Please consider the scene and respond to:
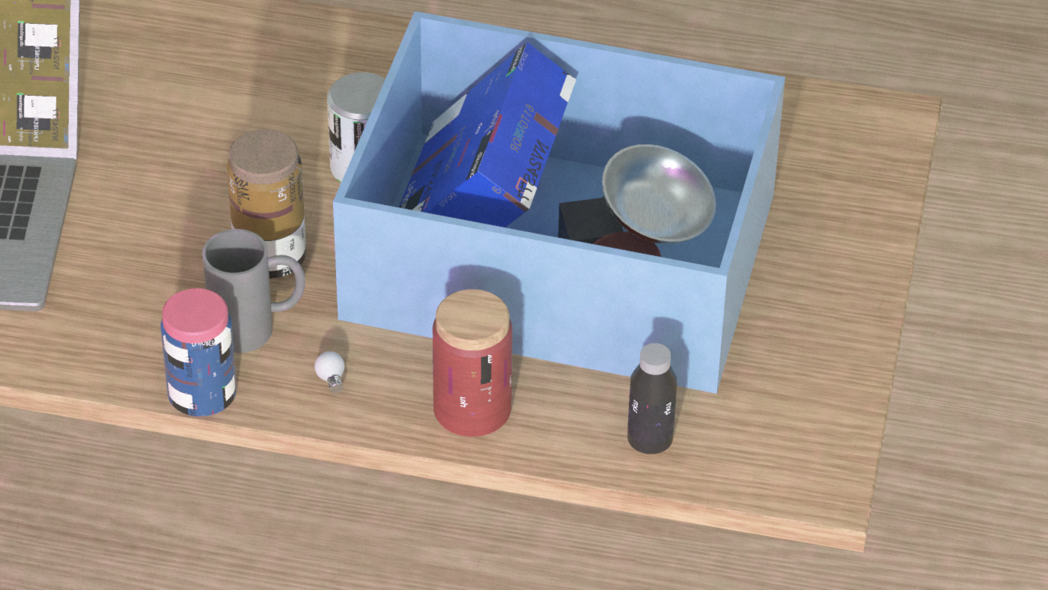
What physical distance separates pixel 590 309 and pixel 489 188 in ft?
0.522

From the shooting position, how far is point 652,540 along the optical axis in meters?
3.970

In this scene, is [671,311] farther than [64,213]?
No

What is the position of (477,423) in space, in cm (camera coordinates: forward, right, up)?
(307.3, -4.6, -12.7)

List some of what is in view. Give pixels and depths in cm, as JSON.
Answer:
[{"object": "bulb", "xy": [330, 370], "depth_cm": 312.2}, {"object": "box", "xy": [492, 143], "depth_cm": 313.3}]

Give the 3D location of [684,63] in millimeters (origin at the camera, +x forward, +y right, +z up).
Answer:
(3233, 168, 242)

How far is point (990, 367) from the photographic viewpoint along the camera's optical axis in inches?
164.90

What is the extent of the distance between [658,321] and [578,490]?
187 millimetres

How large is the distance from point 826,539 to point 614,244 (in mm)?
397

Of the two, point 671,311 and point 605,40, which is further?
point 605,40

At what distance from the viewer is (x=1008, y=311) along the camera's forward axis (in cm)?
426.1

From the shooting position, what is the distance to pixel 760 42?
4645 mm

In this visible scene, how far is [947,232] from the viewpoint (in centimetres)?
436.8

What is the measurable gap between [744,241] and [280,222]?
477 mm

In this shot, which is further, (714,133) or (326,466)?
(326,466)

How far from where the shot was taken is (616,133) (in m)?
3.325

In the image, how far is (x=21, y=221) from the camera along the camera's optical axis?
328.0cm

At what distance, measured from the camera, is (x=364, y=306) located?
3.180 m
